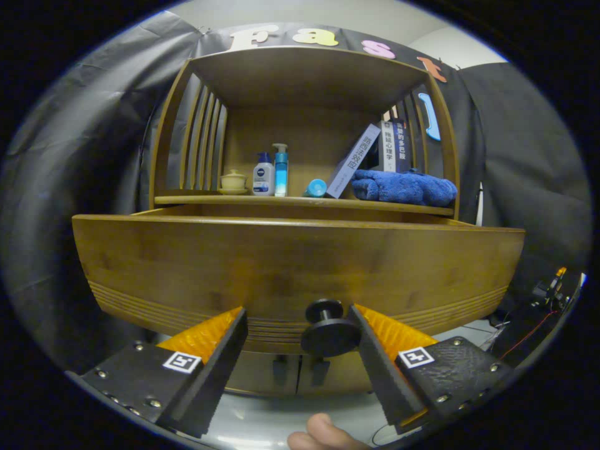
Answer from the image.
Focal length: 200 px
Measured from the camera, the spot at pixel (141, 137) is 0.52 m away.
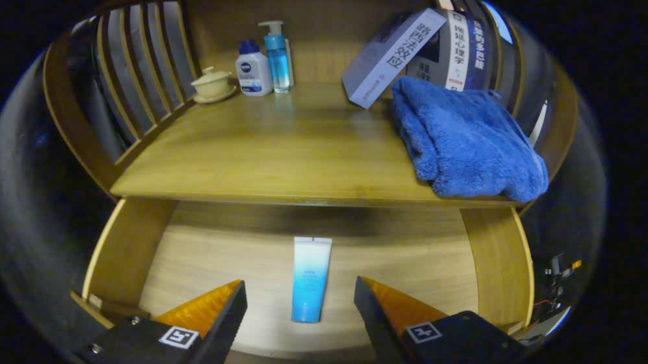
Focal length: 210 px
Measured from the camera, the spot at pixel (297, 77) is 0.40 m away.
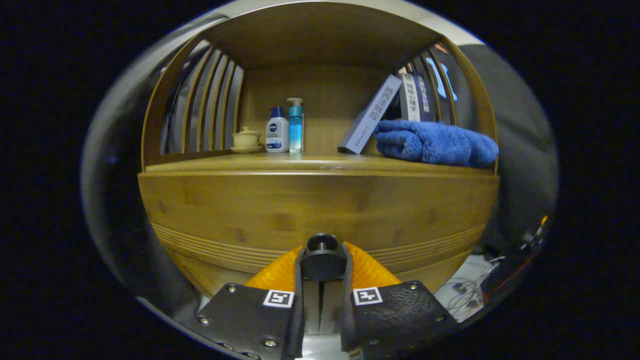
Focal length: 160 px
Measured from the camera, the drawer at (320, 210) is 0.15 m away.
